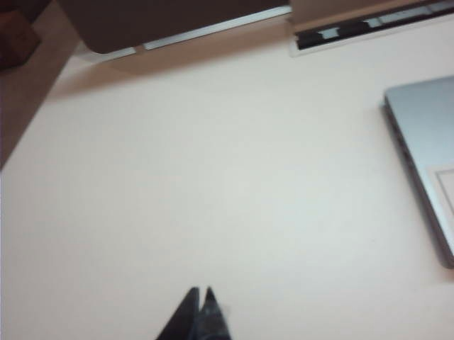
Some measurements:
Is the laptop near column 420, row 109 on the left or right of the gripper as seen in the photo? Easy: right.
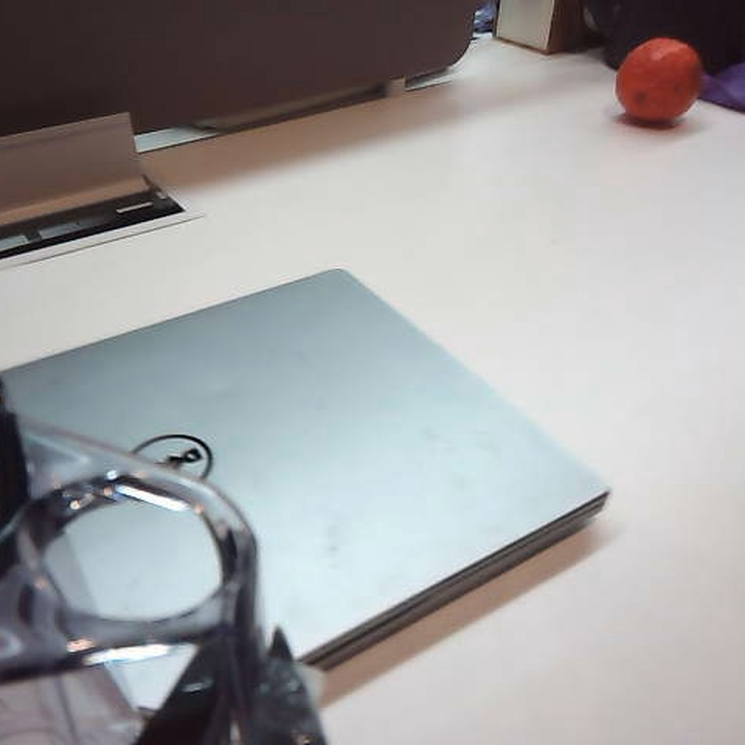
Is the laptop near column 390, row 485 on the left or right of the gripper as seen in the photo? Easy: right.
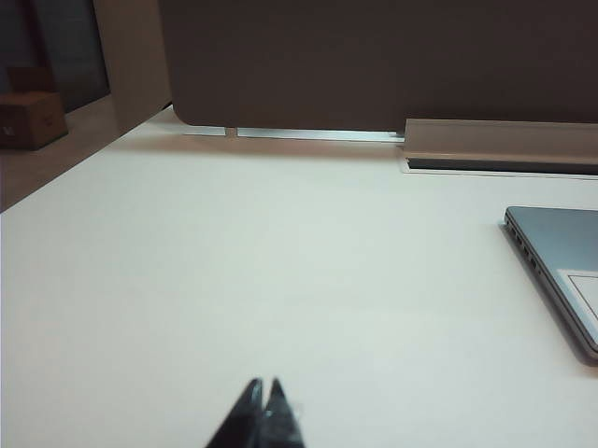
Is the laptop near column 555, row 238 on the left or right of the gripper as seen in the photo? Easy: right.
